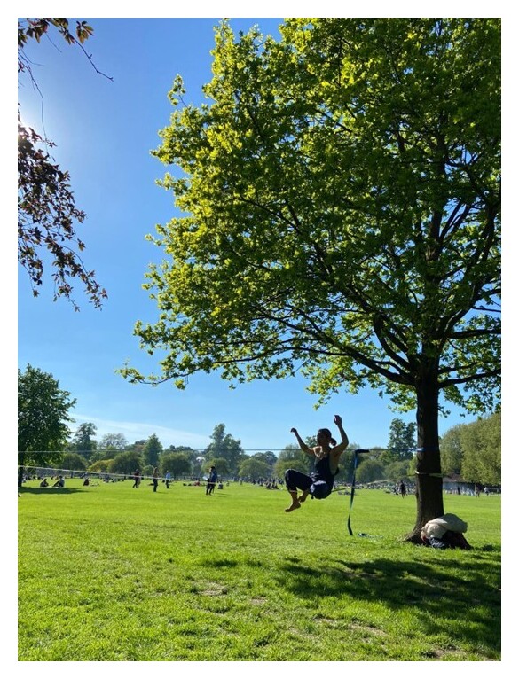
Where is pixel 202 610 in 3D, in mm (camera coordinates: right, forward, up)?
(-713, 6211, -3404)

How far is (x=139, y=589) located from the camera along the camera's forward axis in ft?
22.9

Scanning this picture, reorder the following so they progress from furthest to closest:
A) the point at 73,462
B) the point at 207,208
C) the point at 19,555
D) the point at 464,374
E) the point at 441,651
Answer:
the point at 73,462 > the point at 464,374 > the point at 207,208 > the point at 19,555 > the point at 441,651

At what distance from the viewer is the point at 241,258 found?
11.2 metres

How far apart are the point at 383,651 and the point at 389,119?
30.0 feet

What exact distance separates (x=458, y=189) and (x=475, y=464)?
2365 inches

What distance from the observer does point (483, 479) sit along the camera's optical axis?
191 feet

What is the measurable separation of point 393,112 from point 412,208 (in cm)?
200

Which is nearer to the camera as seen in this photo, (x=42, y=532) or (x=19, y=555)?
(x=19, y=555)

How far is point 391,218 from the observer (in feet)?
33.0

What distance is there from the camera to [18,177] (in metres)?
6.61

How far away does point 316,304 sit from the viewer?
11.2m

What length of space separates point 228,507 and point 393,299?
50.5 feet

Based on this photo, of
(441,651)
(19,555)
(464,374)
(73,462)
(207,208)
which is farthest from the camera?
(73,462)

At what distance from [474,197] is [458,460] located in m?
69.0

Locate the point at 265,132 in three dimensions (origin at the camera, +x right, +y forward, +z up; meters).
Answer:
(0.14, 10.97, 4.59)

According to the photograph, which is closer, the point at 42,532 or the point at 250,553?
the point at 250,553

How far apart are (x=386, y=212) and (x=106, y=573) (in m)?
8.35

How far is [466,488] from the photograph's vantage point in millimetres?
73125

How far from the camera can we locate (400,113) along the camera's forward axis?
408 inches

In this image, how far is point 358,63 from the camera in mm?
10695

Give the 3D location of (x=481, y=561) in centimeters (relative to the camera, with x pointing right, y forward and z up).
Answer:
(441, 984, -442)
